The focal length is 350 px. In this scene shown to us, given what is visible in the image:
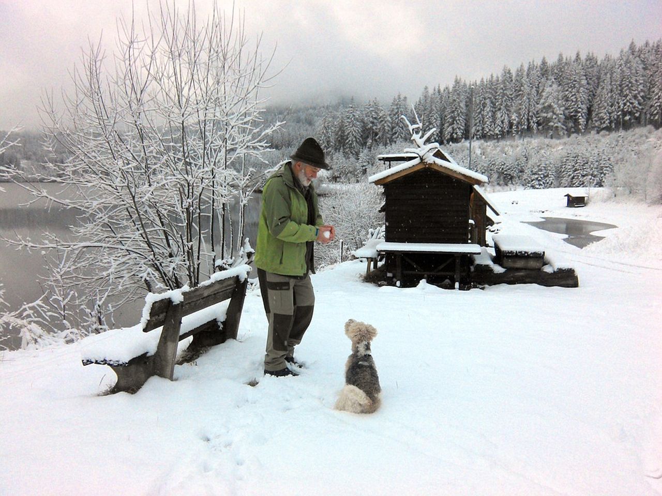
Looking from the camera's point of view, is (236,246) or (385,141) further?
(385,141)

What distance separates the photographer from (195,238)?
7.44 metres

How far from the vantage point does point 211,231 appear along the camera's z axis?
7.67 metres

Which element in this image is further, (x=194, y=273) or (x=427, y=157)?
(x=427, y=157)

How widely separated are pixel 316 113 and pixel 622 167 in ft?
145

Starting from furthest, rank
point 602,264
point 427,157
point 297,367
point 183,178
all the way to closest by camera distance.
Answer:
point 602,264, point 427,157, point 183,178, point 297,367

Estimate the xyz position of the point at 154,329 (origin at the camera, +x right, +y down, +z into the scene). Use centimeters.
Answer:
(-169, 78, 331)

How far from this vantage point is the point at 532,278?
10.8 m

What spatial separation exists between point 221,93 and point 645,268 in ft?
51.8

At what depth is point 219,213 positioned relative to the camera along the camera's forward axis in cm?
786

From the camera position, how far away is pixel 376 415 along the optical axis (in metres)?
2.80

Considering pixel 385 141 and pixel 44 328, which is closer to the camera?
pixel 44 328

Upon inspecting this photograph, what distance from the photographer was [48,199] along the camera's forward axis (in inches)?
262

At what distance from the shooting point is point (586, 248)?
2005 centimetres

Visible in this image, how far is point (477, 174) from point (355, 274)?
5.70 meters

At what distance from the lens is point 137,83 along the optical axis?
6.47 metres

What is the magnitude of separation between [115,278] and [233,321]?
456 cm

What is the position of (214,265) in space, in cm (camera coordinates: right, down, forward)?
(-234, 35, 696)

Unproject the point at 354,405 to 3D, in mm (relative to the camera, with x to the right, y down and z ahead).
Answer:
(191, 1280, 2807)

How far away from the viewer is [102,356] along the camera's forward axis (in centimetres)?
285

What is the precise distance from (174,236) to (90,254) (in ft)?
6.37

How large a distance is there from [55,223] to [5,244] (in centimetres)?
568

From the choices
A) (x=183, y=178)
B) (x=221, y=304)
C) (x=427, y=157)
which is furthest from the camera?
(x=427, y=157)
